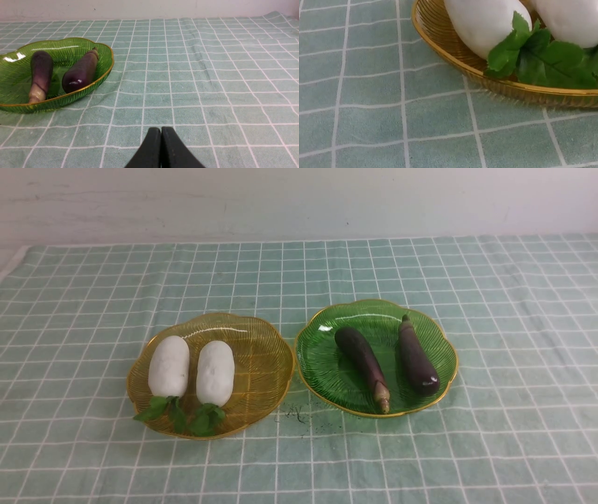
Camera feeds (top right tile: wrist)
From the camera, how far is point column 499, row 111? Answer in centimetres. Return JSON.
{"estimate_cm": 32.1}
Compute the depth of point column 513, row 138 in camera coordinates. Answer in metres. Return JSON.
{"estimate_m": 0.299}
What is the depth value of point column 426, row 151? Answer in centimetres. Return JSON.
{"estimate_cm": 29.6}
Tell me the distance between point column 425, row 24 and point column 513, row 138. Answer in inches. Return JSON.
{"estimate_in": 4.7}
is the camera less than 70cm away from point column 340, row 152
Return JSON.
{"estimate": true}
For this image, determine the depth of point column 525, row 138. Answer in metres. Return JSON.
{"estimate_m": 0.299}
